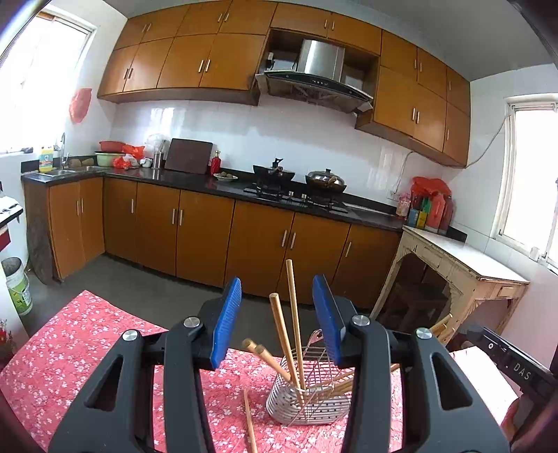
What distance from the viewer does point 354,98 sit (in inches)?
48.80

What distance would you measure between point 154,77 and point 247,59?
77.3 cm

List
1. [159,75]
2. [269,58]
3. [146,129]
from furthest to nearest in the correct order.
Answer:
1. [146,129]
2. [269,58]
3. [159,75]

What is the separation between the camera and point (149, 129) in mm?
1658

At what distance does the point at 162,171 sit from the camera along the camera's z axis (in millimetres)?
1588

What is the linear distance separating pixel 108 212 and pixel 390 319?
2.235 meters

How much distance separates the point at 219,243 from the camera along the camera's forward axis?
1.360 m

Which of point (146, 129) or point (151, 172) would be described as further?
point (146, 129)

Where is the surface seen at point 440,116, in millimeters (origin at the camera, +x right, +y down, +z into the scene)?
(1380, -932, 1256)

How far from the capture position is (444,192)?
1527 mm

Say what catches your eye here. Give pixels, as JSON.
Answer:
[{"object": "perforated steel utensil basket", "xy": [308, 404]}, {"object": "red floral tablecloth", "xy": [69, 351]}]

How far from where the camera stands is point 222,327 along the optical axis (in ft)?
0.261

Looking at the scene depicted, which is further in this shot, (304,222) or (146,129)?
(146,129)

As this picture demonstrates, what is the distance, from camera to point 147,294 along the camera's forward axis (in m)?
1.211

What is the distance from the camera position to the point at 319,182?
4.748ft

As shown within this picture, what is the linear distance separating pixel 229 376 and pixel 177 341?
32.7cm

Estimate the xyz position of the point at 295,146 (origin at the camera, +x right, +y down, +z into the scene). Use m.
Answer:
(0.143, -0.667, 1.713)

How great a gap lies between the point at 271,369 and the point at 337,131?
5.893ft
